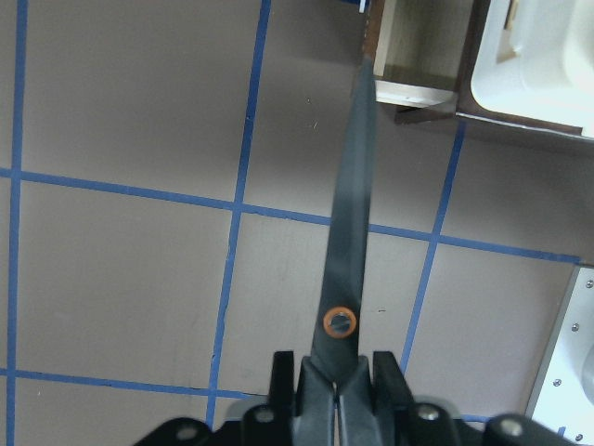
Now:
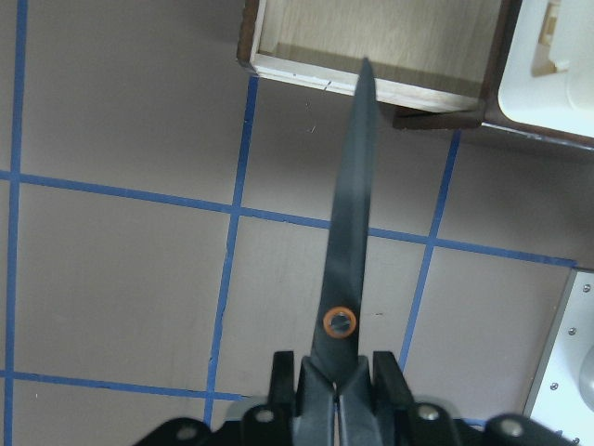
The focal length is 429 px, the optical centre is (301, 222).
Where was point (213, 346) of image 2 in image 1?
[215, 343]
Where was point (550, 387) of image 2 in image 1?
[553, 384]
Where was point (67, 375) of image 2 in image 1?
[69, 374]
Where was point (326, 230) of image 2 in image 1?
[327, 228]
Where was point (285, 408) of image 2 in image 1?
on the gripper
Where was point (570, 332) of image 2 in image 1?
[573, 328]
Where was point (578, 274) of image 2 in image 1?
[581, 270]
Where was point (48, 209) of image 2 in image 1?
[49, 207]
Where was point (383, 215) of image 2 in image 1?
[386, 211]
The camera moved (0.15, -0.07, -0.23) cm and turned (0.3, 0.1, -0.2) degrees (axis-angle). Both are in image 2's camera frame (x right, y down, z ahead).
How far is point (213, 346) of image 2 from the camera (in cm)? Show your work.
Match in image 1: (215, 343)
Lens distortion: small
With the camera's turn undone = (215, 343) rotated by (-0.3, -0.1, 0.2) degrees = (214, 345)
Parallax in x = 214 - 213 = 1 px, too small to triangulate
Depth by eye ~ 52.7 cm
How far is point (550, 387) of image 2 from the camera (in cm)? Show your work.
Match in image 1: (553, 384)
Lens distortion: small
With the camera's turn undone = (553, 384) rotated by (-0.3, -0.1, 0.2) degrees = (552, 387)
Parallax in x = 552 - 550 = 2 px, too small to triangulate
Depth by eye ~ 57.3 cm
